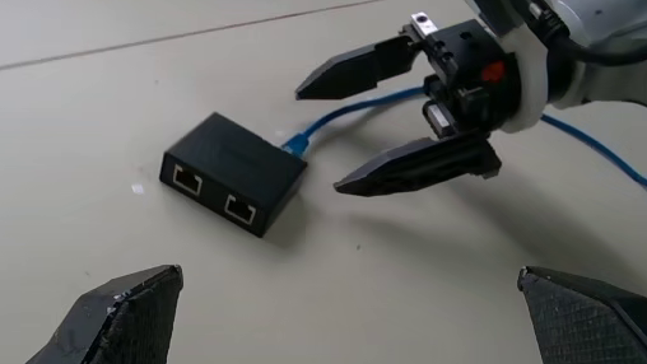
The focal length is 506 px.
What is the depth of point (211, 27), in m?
0.311
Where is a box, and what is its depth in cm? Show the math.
Pixel: (233, 174)
Edges: (179, 141), (286, 201)
Span in the image = √((286 − 179)² + (201 − 141)²) = 123 px
Physical span ≈ 5.5 cm
Distance from the camera = focal length × physical span ÷ span in the image = 506 × 5.5 ÷ 123 = 22.6 cm
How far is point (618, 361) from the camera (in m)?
0.071
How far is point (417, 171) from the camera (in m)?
0.248
